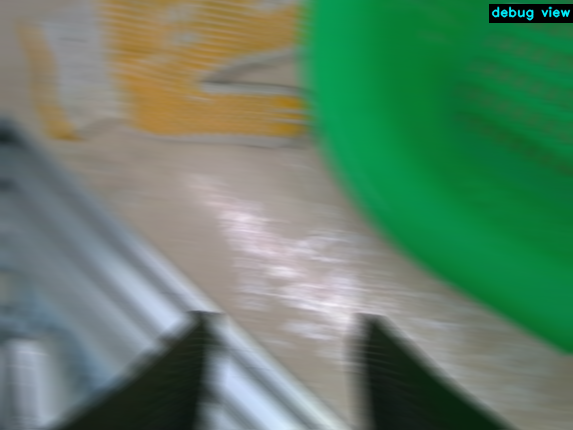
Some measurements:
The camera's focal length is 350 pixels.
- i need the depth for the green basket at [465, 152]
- The camera sees the green basket at [465, 152] at a depth of 159mm.
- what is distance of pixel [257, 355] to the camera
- By my estimate, pixel [257, 355] is 203mm from the camera.
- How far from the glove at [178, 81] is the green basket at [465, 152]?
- The Euclidean distance from the green basket at [465, 152] to the glove at [178, 81] measures 154mm.
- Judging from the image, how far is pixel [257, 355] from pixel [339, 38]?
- Measured point to point, pixel [257, 355] and pixel [339, 38] are 175mm apart.
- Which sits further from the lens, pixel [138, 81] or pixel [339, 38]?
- Comparing how far pixel [339, 38] and pixel [138, 81] are from the camera, the farther is pixel [138, 81].
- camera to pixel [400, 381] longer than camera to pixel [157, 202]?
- no
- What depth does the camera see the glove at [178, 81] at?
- The glove at [178, 81] has a depth from the camera of 197mm.
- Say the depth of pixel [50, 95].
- From the lens, pixel [50, 95] is about 220mm away.
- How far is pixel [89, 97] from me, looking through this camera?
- Pixel [89, 97] is at a depth of 215mm.
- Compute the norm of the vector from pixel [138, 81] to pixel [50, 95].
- Going straight from pixel [138, 81] to pixel [50, 95] covers 65mm.
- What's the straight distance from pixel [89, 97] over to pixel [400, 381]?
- distance from pixel [89, 97] to pixel [400, 381] is roughly 229mm
